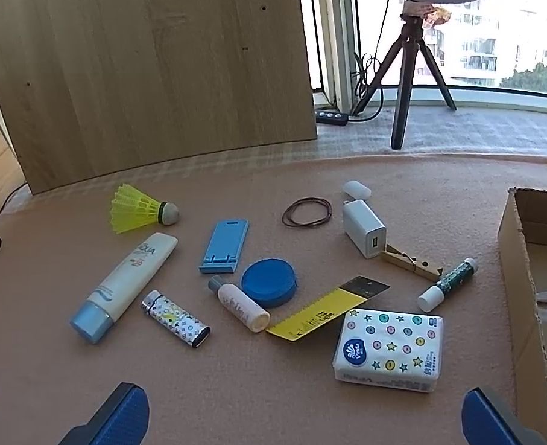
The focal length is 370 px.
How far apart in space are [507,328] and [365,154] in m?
0.305

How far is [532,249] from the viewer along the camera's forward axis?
30.9 cm

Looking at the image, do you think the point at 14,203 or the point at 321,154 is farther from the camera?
the point at 14,203

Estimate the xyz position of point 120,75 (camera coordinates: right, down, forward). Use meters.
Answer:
(-0.237, -0.233, 0.513)

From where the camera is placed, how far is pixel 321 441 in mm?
223

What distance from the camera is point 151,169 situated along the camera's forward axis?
578 mm

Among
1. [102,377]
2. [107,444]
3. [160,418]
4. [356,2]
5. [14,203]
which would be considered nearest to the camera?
[107,444]

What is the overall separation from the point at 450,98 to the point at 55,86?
65.7 centimetres

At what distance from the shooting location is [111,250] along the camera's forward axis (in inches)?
17.06

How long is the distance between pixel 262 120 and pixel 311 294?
311mm

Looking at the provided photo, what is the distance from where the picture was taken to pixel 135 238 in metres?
0.442

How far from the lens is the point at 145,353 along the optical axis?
308 millimetres

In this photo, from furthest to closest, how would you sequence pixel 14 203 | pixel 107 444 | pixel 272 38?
pixel 14 203, pixel 272 38, pixel 107 444

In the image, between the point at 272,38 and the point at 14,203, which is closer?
the point at 272,38

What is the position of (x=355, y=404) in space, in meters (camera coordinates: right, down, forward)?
(0.058, 0.129, 0.240)

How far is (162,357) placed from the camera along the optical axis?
0.302 meters

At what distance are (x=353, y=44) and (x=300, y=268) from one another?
39.0 centimetres

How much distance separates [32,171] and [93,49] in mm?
271

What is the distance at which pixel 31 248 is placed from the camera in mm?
485

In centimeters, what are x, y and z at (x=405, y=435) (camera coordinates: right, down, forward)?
(9.0, 14.4, 21.3)

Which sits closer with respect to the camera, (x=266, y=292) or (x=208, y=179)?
(x=266, y=292)

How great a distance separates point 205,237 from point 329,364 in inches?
8.23

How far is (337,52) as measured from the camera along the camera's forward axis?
1.762ft
